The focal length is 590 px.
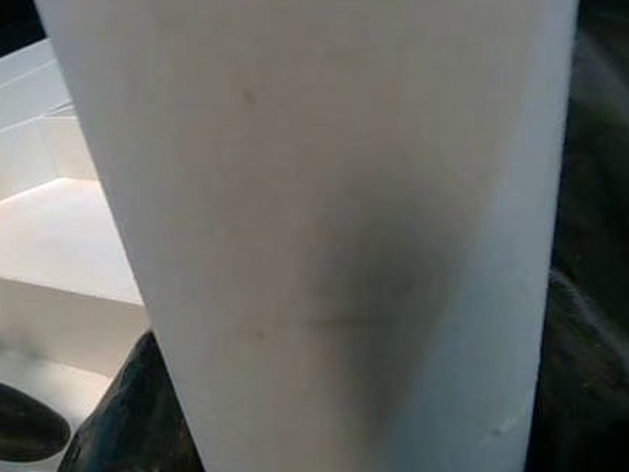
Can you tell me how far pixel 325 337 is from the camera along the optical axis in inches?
2.03

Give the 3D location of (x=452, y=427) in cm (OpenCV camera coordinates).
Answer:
(1.3, 1.8, 5.5)

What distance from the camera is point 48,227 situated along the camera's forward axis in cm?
25.1

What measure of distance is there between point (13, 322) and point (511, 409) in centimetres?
16.3

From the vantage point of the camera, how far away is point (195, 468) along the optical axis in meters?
0.058

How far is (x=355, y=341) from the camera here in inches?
2.04

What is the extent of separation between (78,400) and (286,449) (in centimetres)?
12.8

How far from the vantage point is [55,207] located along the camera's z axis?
0.874ft

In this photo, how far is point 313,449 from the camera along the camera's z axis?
55 mm

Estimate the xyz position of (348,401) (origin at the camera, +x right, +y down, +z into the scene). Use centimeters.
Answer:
(0.3, 1.5, 5.3)

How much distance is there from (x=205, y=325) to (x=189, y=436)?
1.4 centimetres

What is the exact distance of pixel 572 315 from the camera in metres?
0.066

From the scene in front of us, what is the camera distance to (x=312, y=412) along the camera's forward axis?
5.4 centimetres

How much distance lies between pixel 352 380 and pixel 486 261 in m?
0.016

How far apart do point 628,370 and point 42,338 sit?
0.534 feet

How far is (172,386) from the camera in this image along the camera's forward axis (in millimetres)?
63

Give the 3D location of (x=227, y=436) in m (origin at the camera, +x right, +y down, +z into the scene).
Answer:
(-0.009, 0.020, 0.057)
